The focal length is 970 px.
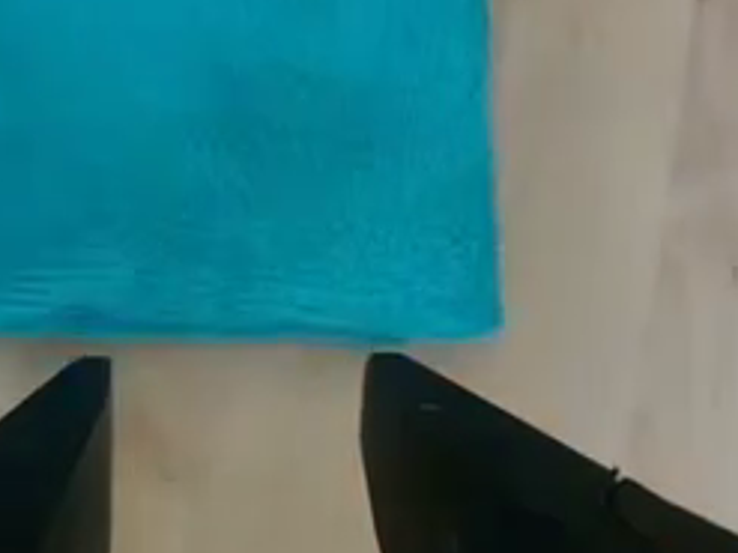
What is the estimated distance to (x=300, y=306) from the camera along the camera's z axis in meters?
0.21

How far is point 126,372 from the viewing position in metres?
0.21

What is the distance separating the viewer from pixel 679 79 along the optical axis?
10.34 inches

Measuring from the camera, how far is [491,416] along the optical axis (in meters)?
0.09

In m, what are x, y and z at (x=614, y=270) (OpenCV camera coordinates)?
(0.056, -0.002, 0.250)

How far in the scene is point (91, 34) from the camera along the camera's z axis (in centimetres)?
20.1

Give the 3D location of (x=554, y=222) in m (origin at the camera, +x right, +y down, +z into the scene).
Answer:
(0.042, -0.013, 0.246)

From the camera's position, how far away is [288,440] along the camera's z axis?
0.22 m

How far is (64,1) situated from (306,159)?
0.06 m

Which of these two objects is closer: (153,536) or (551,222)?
(153,536)

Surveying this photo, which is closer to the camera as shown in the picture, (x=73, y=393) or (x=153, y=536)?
(x=73, y=393)

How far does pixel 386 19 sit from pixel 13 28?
0.277ft

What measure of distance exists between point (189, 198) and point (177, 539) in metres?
0.07

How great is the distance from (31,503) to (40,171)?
0.14 m

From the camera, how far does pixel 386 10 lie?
22.5cm

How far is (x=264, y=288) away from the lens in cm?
20.5

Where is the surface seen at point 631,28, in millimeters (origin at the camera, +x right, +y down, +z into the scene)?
(63, -62, 260)

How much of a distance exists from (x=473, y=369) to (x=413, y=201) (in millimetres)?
43

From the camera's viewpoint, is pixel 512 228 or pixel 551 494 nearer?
pixel 551 494

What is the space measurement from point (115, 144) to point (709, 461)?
15.8 centimetres

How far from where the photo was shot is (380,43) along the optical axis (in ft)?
0.73

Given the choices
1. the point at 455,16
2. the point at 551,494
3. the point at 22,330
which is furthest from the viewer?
the point at 455,16

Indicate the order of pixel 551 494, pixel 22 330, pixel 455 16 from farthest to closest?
1. pixel 455 16
2. pixel 22 330
3. pixel 551 494
